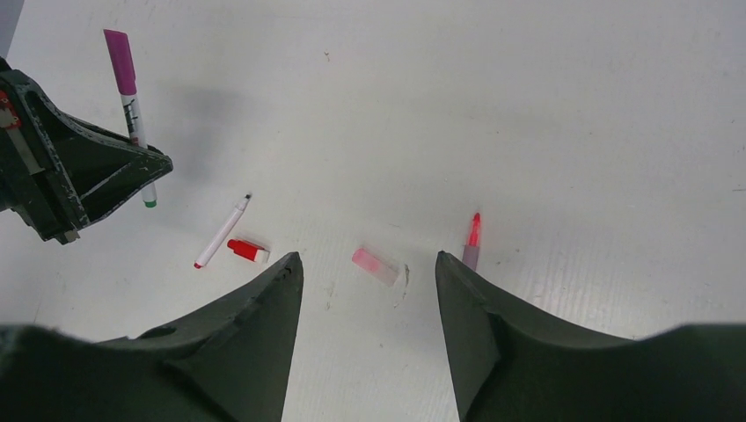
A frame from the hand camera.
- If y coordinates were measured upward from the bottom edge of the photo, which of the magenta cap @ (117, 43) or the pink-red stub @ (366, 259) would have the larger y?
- The magenta cap
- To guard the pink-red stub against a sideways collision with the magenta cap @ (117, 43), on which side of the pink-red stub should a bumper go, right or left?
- Left
